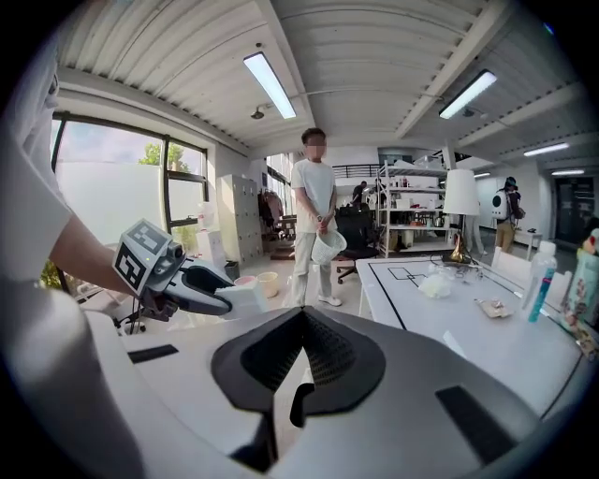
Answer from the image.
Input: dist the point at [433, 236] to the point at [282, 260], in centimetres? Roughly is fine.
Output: Best guess: 405 centimetres.
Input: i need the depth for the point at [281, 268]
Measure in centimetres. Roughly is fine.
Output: 263 centimetres from the camera.
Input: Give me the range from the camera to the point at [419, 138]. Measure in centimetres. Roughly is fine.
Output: Approximately 242 centimetres.
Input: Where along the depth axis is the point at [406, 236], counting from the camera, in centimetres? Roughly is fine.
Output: It's about 260 centimetres away.
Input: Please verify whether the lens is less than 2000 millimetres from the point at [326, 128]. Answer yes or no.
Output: no
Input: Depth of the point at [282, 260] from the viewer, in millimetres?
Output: Roughly 3099 millimetres.
